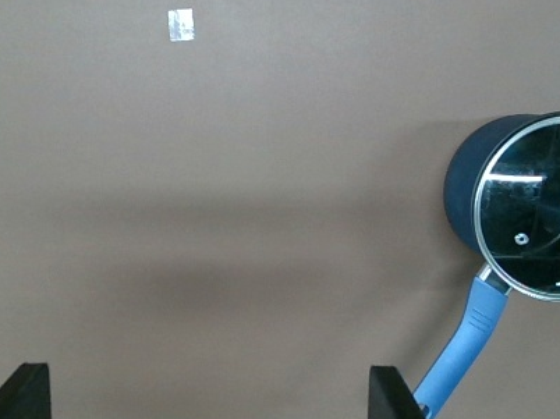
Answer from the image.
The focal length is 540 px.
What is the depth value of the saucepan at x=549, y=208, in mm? around 484 millimeters
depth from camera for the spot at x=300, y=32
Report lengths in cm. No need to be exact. around 53 centimeters
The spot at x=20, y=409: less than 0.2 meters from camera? yes
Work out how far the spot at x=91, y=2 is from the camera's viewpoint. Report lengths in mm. around 507 millimeters
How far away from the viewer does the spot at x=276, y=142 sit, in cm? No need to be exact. around 55 centimeters
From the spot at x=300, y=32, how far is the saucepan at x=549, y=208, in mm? around 280 millimeters
